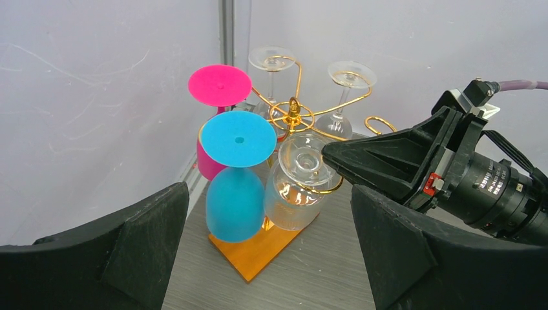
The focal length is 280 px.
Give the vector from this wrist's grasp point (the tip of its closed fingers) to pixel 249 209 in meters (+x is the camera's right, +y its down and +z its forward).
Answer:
(-0.027, 0.047, 0.190)

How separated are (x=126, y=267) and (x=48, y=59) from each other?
31.1 cm

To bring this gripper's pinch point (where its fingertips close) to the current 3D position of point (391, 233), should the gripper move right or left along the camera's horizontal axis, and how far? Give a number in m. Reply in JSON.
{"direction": "right", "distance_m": 0.045}

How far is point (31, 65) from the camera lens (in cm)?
27.5

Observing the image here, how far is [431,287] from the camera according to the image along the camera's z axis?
0.244ft

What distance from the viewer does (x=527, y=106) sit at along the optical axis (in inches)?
25.02

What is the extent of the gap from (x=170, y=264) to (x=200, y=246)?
457 mm

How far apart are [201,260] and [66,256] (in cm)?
51.3

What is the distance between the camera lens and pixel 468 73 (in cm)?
62.1

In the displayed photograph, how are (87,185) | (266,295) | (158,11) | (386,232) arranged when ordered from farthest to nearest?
(266,295), (158,11), (87,185), (386,232)

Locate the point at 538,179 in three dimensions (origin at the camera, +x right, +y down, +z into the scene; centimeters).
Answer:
(20.2, 1.9, 21.1)

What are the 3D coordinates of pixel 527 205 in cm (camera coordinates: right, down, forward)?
(19.1, 3.8, 20.8)

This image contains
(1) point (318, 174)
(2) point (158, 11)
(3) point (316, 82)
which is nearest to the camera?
(1) point (318, 174)

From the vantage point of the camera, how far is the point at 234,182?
1.055 feet

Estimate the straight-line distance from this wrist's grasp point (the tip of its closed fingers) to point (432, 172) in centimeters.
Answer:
13.8

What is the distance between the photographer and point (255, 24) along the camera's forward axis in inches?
26.72

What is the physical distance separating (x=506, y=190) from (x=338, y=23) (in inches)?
20.74

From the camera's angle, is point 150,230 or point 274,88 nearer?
point 150,230

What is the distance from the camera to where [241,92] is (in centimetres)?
32.8

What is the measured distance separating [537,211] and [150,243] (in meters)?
0.261

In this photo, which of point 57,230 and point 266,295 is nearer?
point 57,230

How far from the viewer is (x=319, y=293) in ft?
1.694

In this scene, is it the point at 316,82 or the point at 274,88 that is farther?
the point at 274,88

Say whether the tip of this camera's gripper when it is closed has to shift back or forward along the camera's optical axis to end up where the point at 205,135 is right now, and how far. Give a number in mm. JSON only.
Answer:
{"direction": "forward", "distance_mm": 122}

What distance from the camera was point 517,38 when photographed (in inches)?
21.67

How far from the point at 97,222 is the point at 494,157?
93.1 cm

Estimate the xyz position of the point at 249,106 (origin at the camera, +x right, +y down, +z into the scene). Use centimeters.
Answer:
(-7.3, -14.7, 84.4)
